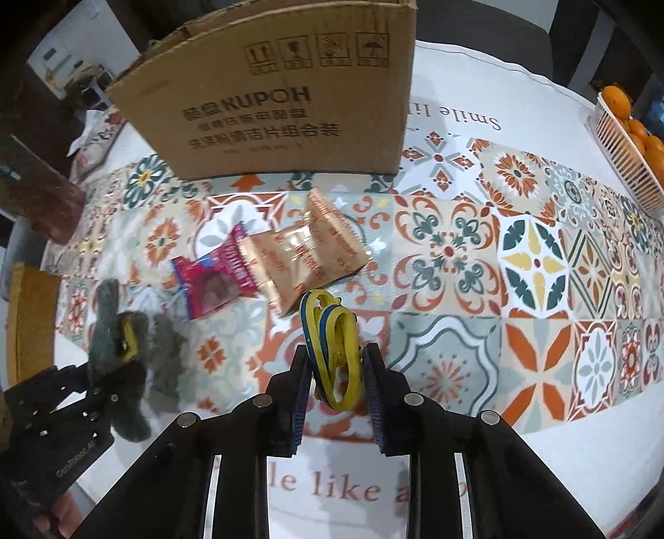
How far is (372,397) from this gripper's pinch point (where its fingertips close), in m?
0.042

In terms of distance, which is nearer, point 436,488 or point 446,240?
point 436,488

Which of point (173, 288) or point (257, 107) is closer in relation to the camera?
point (257, 107)

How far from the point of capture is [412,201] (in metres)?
0.203

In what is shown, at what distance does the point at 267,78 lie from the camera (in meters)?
0.116

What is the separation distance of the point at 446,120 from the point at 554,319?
0.772ft

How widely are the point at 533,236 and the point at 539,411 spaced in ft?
0.521

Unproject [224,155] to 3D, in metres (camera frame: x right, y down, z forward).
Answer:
(-0.101, -0.118, 0.195)

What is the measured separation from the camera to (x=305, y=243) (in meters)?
0.166

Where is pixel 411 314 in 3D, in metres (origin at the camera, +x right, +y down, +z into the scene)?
(0.055, 0.021, 0.181)

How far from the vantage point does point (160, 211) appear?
237 mm

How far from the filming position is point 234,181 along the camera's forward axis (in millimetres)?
229

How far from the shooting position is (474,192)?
0.200 m

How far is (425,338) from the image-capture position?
6.93 inches

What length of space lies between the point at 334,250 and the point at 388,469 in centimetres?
17.1

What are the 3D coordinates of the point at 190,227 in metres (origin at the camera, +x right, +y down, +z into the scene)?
(-0.147, -0.059, 0.223)

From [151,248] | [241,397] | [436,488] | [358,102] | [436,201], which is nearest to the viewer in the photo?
[436,488]

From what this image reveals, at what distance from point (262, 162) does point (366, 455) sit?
25.8 cm

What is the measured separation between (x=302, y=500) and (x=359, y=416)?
0.093 metres

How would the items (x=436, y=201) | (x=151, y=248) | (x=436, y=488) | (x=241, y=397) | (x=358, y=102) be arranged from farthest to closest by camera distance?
(x=151, y=248) → (x=436, y=201) → (x=241, y=397) → (x=358, y=102) → (x=436, y=488)

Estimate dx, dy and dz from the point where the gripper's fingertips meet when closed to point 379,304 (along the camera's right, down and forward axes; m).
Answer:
(0.030, -0.022, 0.057)

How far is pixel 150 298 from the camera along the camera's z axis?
0.210 m

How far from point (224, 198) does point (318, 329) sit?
0.185m

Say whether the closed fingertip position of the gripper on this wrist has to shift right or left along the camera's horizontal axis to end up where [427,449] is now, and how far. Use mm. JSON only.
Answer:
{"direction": "right", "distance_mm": 23}

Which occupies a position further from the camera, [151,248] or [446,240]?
[151,248]

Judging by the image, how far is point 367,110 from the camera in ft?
0.455

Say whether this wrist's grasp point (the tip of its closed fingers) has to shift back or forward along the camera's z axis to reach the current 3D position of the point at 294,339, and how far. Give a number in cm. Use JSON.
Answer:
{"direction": "forward", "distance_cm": 5.7}
